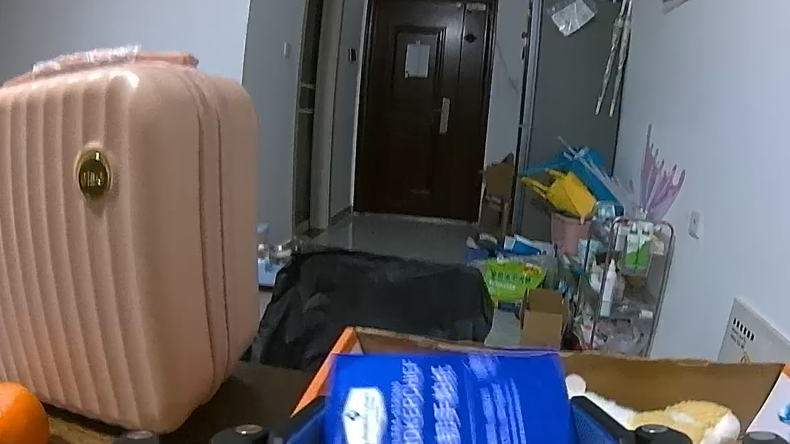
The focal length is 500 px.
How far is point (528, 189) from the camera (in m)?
2.69
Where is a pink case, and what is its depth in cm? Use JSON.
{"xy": [82, 244], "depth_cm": 22.6}
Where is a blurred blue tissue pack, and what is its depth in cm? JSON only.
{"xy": [449, 424], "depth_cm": 12.9}
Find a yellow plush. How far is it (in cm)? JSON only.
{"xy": [683, 414], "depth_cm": 27.2}
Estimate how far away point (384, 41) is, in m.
4.18
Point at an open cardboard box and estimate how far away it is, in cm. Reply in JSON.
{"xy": [670, 371], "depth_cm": 32.2}
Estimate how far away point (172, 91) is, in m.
0.22
